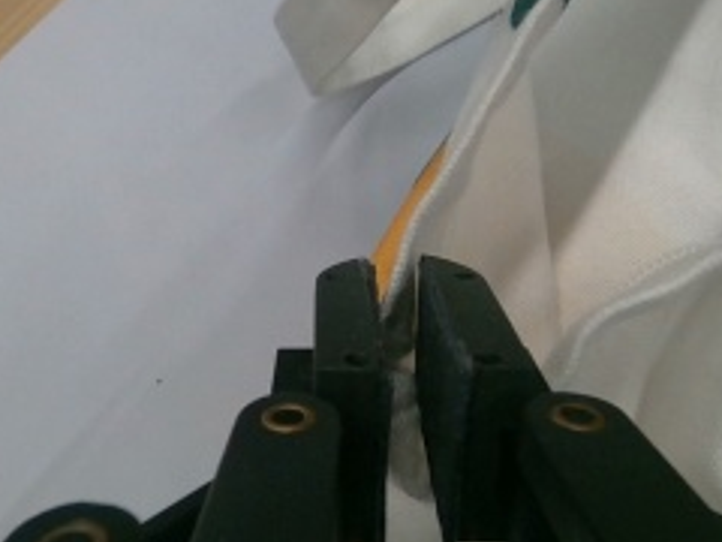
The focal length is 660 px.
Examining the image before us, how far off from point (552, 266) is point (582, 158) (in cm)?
3.2

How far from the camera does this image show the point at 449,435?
8.4cm

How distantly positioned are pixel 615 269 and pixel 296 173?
120mm

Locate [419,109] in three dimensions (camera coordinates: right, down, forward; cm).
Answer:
(2.0, -5.5, 22.7)

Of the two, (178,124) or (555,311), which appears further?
(178,124)

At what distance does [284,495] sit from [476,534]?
0.03 m

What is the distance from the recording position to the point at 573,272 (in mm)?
149

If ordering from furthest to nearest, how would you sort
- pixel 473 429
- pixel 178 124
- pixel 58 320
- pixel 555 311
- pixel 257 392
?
pixel 178 124 → pixel 58 320 → pixel 257 392 → pixel 555 311 → pixel 473 429

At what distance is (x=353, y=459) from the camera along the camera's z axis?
80 mm

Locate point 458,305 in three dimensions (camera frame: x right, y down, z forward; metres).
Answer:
(0.014, 0.005, 0.093)

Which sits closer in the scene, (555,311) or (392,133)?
(555,311)

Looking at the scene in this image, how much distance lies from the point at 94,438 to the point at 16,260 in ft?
0.27

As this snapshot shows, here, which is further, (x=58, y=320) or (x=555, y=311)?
(x=58, y=320)

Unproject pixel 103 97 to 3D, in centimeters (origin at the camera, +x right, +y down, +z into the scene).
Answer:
(-10.6, -7.1, 26.3)

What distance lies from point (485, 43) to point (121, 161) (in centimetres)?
14.1

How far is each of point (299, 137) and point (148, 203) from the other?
6.0 centimetres

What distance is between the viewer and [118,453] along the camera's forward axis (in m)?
0.20

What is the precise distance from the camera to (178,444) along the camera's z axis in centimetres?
19.4

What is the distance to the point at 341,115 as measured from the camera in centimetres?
23.4

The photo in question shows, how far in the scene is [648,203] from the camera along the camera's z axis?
0.14m

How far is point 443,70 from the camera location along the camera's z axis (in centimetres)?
23.2

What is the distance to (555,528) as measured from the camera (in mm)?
64

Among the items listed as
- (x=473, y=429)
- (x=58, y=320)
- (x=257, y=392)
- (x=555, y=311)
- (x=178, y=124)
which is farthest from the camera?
(x=178, y=124)
